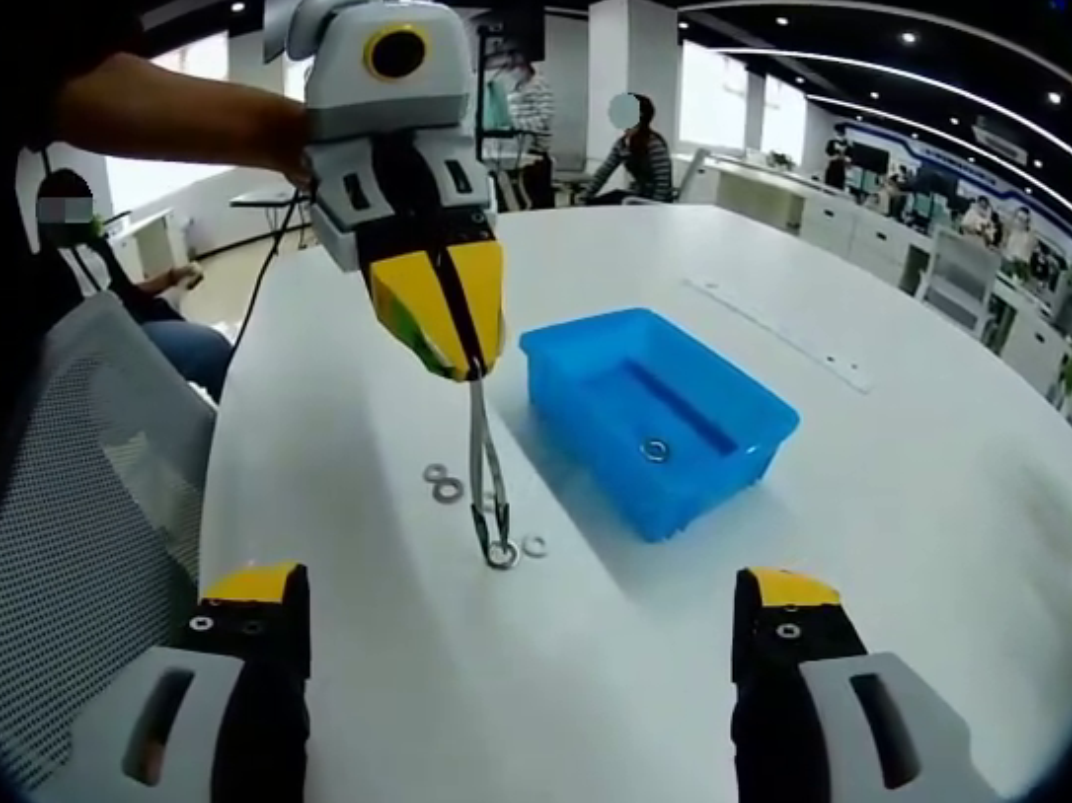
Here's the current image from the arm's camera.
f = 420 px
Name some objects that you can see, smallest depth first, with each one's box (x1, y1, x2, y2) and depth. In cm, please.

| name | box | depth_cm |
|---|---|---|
| metal ring | [432, 477, 464, 505] | 24.6 |
| blue plastic bin | [521, 310, 800, 543] | 29.2 |
| white strip | [685, 278, 873, 395] | 50.6 |

